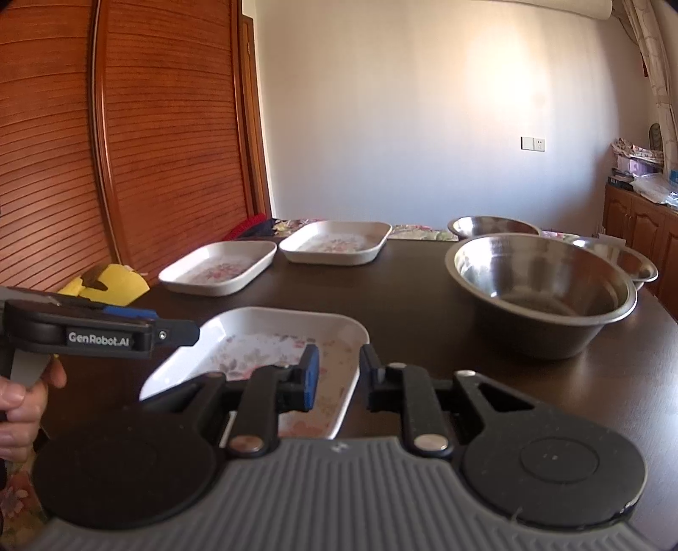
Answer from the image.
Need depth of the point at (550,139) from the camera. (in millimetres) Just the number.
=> 1541
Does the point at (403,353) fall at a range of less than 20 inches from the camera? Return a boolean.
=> true
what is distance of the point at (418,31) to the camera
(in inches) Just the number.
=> 60.3
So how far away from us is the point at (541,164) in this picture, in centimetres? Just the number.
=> 163.5
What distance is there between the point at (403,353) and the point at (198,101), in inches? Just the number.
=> 45.9
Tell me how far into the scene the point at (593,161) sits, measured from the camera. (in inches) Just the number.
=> 57.5
